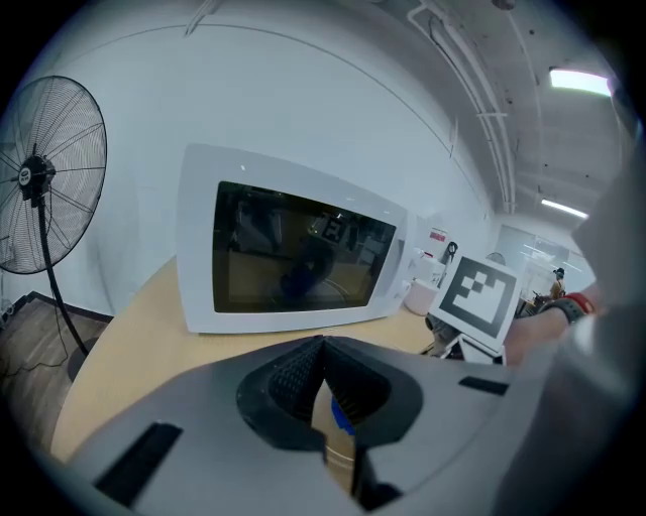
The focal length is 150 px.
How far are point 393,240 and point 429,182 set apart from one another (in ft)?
5.254

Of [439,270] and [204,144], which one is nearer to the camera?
[204,144]

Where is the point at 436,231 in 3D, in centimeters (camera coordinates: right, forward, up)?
(112.7, 131.1, 28.6)

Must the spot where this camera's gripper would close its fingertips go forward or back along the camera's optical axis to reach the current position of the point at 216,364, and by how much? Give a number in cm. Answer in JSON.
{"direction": "back", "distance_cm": 5.1}

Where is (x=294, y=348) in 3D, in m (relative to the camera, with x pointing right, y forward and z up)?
(-0.018, 0.084, -0.054)

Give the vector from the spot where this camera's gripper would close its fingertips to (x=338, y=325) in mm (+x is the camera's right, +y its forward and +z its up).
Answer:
(22, 185, -80)

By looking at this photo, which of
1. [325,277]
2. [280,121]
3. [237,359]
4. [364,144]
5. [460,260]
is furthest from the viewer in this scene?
[364,144]

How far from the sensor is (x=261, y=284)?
0.640 feet

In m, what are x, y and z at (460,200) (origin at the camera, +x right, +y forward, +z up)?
(1.981, 1.684, 0.868)

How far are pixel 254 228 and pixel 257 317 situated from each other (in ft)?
0.427

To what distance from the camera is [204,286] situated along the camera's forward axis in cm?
15.9

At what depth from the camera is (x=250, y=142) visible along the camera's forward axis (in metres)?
0.642

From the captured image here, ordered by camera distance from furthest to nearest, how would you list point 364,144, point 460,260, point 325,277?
point 364,144
point 325,277
point 460,260

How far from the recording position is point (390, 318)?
36.8 centimetres

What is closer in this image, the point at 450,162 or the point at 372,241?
the point at 372,241

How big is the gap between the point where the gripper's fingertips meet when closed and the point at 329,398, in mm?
132

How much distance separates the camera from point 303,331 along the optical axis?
0.850 feet

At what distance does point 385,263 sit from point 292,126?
919mm

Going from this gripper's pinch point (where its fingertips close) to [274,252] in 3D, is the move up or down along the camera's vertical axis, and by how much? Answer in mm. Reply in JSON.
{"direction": "up", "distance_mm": 63}

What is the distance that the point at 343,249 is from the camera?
22.7 cm

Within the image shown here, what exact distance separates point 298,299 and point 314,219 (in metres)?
0.123

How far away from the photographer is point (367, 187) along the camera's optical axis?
1.018m

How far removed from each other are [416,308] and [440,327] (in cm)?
37.5

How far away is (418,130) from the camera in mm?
1041

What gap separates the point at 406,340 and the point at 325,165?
956 millimetres

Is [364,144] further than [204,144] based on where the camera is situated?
Yes

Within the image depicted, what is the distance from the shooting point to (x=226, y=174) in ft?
0.423
